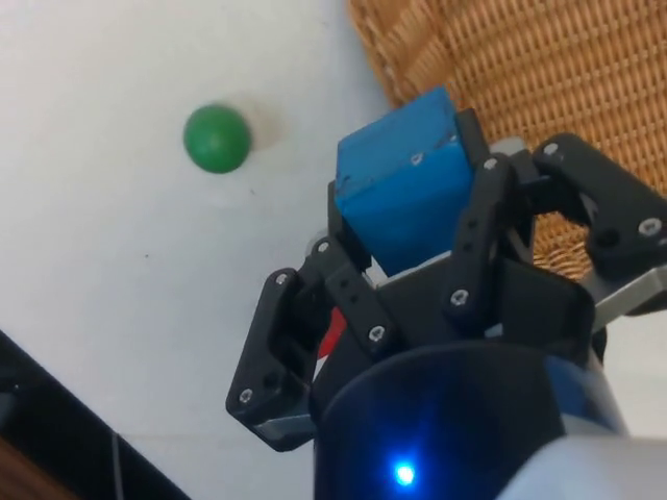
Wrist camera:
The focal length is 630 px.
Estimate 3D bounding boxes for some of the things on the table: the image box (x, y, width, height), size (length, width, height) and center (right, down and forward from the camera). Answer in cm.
1. green ball: [183, 105, 68, 68], [4.0, 3.4, 4.0], [-7.3, -7.8, 41.4] cm

